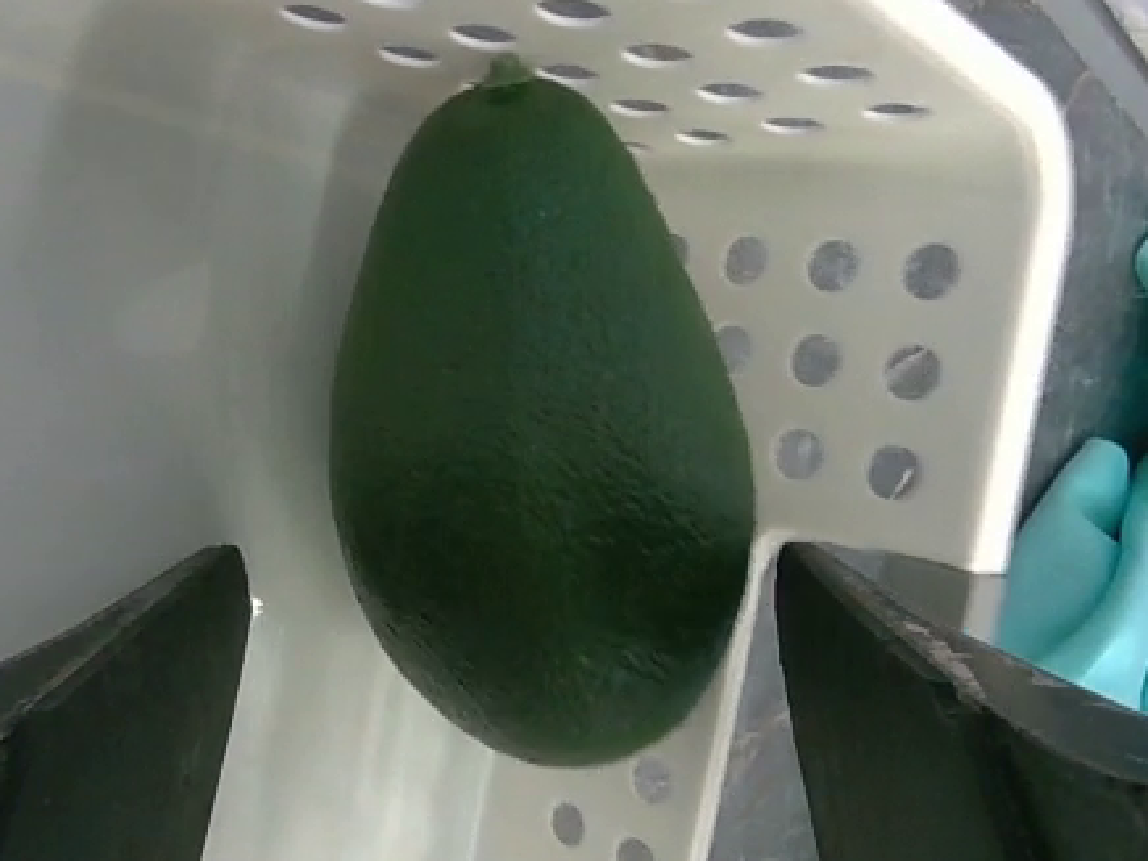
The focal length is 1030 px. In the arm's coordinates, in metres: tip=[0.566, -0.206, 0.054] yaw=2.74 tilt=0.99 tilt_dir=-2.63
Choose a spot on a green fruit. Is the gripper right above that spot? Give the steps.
Green fruit: pixel (543, 504)
Where the gripper would land: (505, 568)
Gap right in the image ≈ -0.013 m (as if seen from straight overhead; perspective puts the point's pixel right of the landing spot)
Gap up in the image ≈ 0.014 m
Image right, in the arm's axes = (cos(yaw), sin(yaw)) = (cos(2.74), sin(2.74)) = (-0.920, 0.391)
Image up, in the arm's axes = (-sin(yaw), cos(yaw)) = (-0.391, -0.920)
Move = gap right × image right + gap up × image up = -0.013 × (-0.920, 0.391) + 0.014 × (-0.391, -0.920) = (0.006, -0.018) m
Goal = tip + move = (0.566, -0.206) + (0.006, -0.018) = (0.572, -0.224) m
Length of the move = √(0.006² + (-0.018)²) = 0.019 m
Lined up (within 0.02 m)? 0.019 < 0.02, so yes
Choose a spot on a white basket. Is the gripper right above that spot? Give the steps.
White basket: pixel (22, 188)
Where the gripper would land: (505, 568)
Gap right in the image ≈ -0.055 m
Gap up in the image ≈ 0.052 m
Image right, in the arm's axes = (cos(yaw), sin(yaw)) = (cos(2.74), sin(2.74)) = (-0.920, 0.391)
Image up, in the arm's axes = (-sin(yaw), cos(yaw)) = (-0.391, -0.920)
Move = gap right × image right + gap up × image up = -0.055 × (-0.920, 0.391) + 0.052 × (-0.391, -0.920) = (0.030, -0.069) m
Goal = tip + move = (0.566, -0.206) + (0.030, -0.069) = (0.596, -0.275) m
Length of the move = √(0.030² + (-0.069)²) = 0.075 m
Lined up (within 0.02 m)? 0.075 ≥ 0.02, so no
